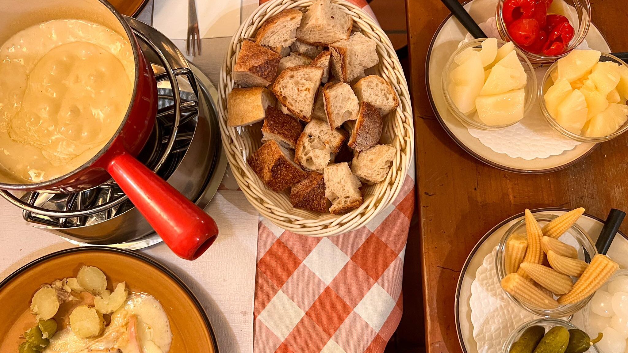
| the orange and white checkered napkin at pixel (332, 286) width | 180 mm |
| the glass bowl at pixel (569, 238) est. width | 98 mm |
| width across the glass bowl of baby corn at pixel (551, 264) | 103 mm |
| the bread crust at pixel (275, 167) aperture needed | 36 mm |
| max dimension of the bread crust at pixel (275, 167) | 50 mm |
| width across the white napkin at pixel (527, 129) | 152 mm |
